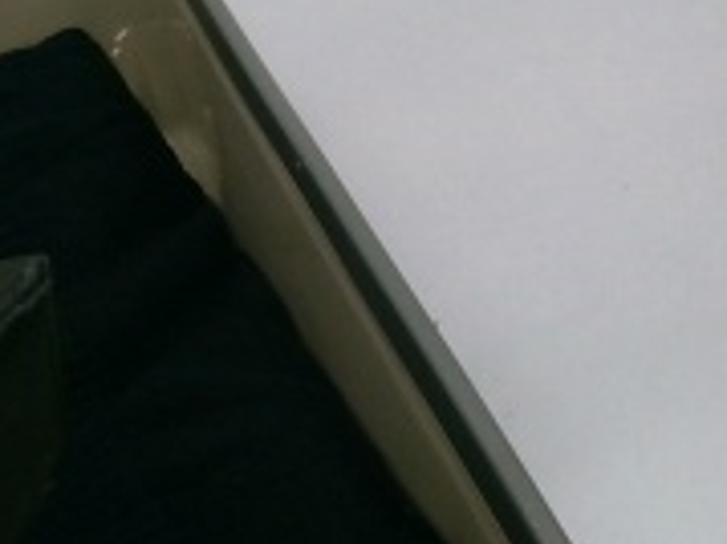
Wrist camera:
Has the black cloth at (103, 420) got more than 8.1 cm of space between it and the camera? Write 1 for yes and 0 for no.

1

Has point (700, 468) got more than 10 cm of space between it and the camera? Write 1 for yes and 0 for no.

1

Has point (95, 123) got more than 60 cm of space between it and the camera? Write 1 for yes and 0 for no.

0

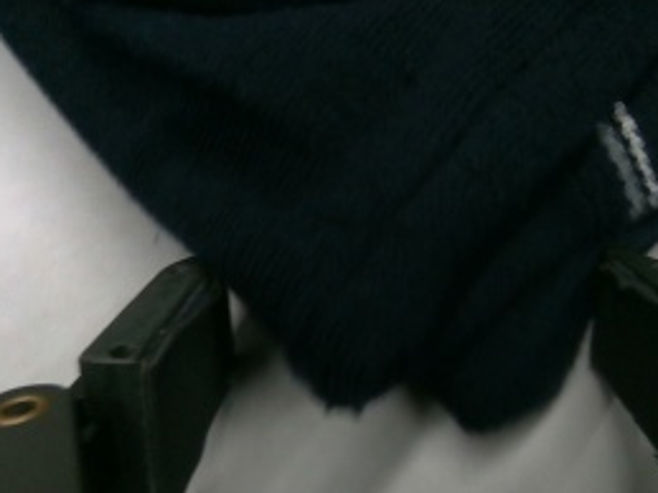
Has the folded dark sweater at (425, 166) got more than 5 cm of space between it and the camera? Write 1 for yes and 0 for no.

1

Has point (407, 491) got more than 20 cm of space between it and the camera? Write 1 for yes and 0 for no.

0

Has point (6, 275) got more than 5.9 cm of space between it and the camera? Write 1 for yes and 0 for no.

1

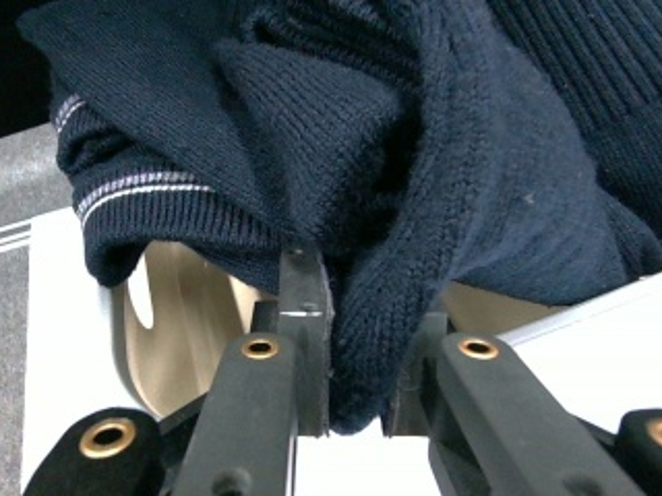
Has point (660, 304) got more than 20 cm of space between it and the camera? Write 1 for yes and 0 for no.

0

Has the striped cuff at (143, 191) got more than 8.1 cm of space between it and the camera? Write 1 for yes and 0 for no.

1

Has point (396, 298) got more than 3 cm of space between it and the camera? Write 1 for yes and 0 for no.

1

